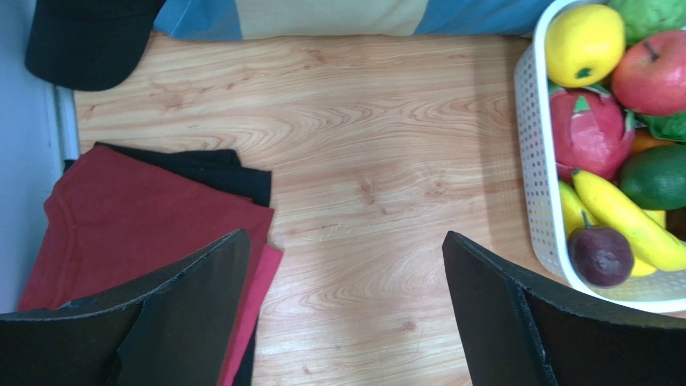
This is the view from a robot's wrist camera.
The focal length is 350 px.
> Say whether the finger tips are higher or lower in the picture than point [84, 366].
Higher.
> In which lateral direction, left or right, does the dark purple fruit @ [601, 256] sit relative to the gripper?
right
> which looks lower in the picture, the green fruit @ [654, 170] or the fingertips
The fingertips.
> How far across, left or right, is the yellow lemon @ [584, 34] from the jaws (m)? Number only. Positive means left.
-0.234
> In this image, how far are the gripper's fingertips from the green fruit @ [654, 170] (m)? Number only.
0.363
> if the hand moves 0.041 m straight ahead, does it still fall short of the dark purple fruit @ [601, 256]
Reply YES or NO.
YES.
